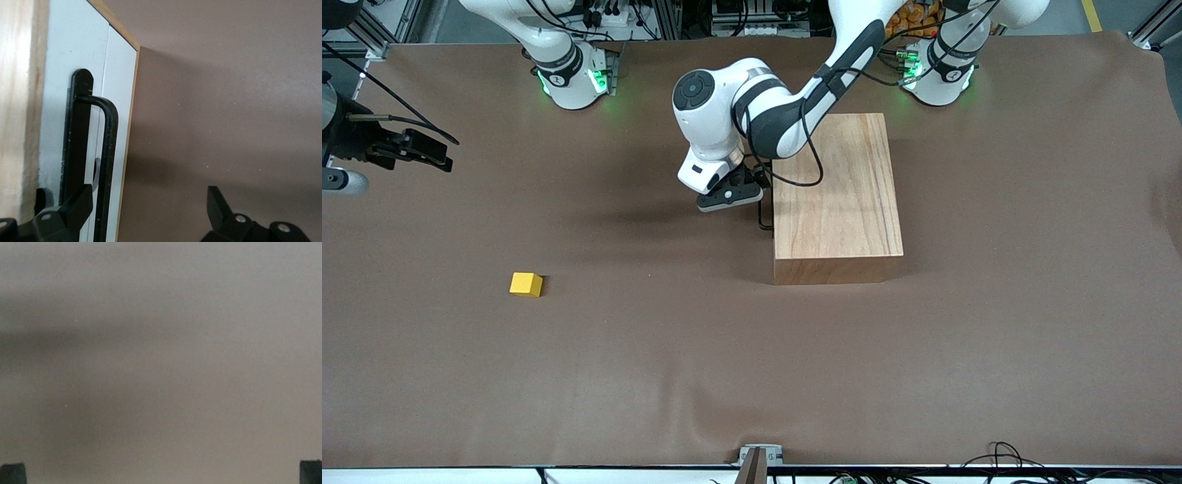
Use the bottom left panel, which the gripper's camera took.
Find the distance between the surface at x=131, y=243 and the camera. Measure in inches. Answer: ~22.4 in
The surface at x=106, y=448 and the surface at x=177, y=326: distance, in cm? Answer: ~21.0 cm
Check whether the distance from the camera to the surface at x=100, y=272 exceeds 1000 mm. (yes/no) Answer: no
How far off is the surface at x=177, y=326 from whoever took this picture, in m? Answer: ~0.607 m
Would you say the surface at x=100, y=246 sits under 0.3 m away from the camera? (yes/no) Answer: no
